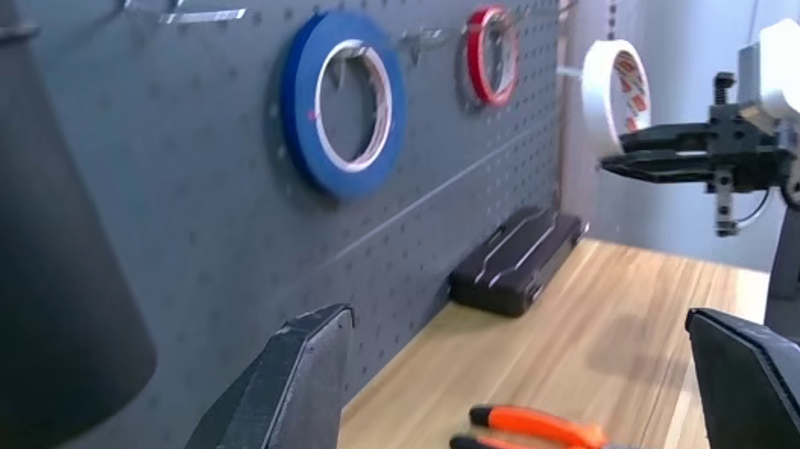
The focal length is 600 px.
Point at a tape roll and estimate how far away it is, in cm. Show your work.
Location: (334, 35)
Edges: (343, 11), (343, 196)
Span in pixels = 196 - 11 = 185 px
Real span ≈ 11.4 cm
Distance = focal length × real span / span in pixels = 600 × 11.4 / 185 = 37.0 cm
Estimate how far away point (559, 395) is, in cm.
48.0
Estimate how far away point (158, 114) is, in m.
0.281
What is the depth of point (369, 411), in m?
0.466
